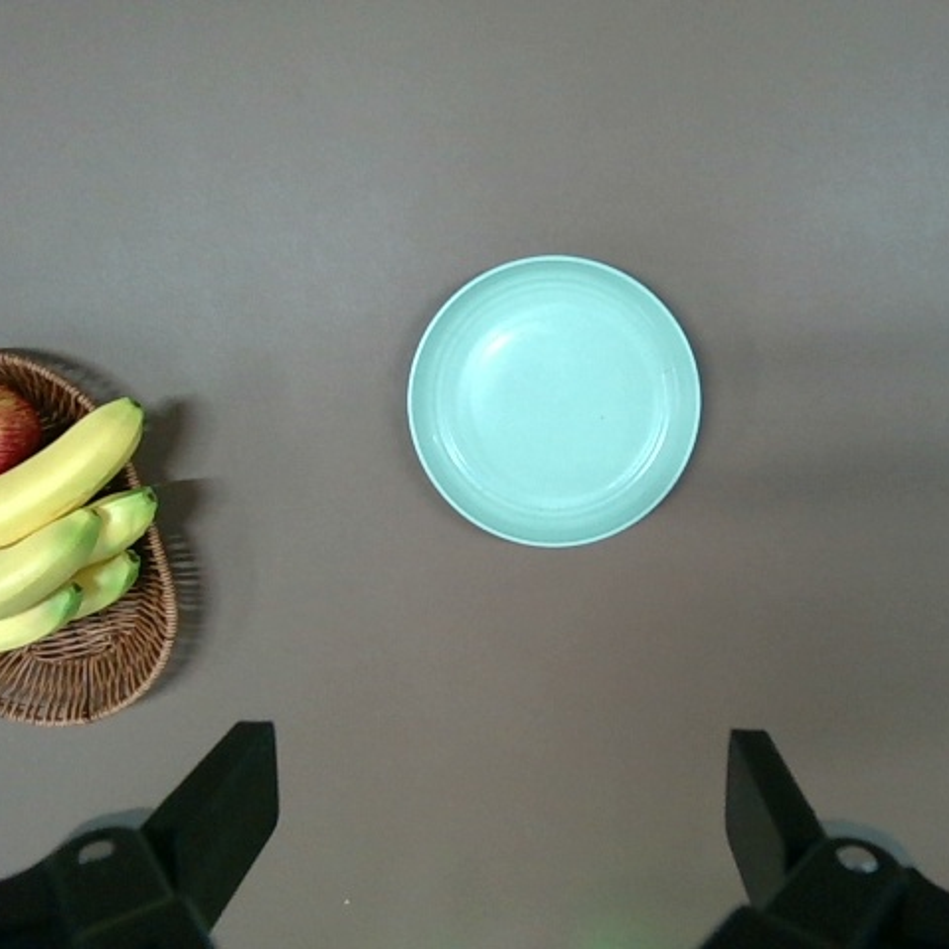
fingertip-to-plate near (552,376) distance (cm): 40
